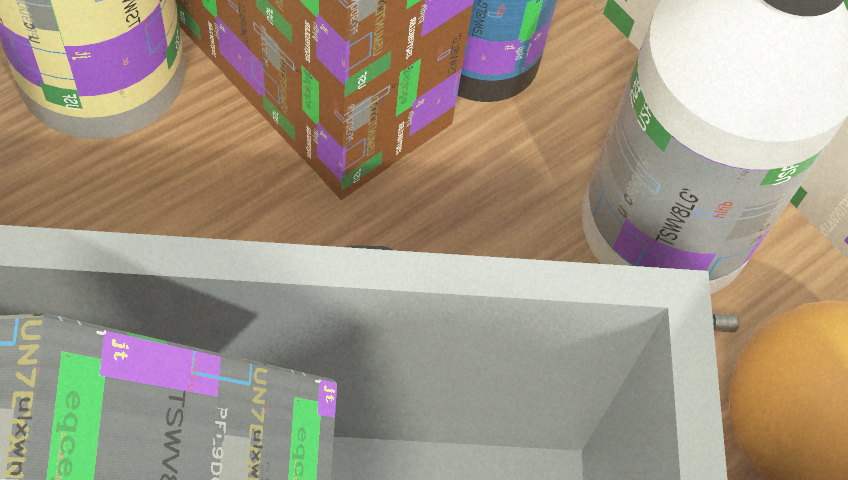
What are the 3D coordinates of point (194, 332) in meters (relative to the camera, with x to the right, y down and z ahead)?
(-0.065, 0.026, 0.337)

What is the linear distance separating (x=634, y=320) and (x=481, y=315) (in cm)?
4.1

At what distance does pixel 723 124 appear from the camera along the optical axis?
35.4 centimetres

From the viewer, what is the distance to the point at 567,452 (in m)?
0.415

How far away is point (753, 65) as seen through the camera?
345 millimetres

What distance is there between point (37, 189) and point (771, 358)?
272 millimetres

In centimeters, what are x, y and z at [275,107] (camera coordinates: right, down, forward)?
(-5.7, -5.1, 45.7)

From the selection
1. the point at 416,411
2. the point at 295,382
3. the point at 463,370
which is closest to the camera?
the point at 295,382

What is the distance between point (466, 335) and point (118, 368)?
13.9 cm

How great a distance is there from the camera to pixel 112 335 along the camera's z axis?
209 mm

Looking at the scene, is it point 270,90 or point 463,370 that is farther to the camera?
point 270,90

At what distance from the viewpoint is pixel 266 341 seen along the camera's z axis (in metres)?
0.341

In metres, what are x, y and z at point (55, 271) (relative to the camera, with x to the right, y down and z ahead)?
(-0.094, 0.008, 0.306)

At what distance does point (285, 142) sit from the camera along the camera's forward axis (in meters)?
0.470

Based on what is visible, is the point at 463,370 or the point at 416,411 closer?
the point at 463,370

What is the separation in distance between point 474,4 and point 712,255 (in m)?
0.124

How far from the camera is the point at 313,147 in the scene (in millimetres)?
449

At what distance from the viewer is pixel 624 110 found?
0.398 metres

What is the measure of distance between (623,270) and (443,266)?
4.8 centimetres

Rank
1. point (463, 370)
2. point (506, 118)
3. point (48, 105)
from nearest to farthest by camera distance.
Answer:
point (463, 370), point (48, 105), point (506, 118)

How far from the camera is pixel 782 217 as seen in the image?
1.545ft

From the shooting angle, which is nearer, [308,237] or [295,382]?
[295,382]

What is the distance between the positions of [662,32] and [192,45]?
0.685ft
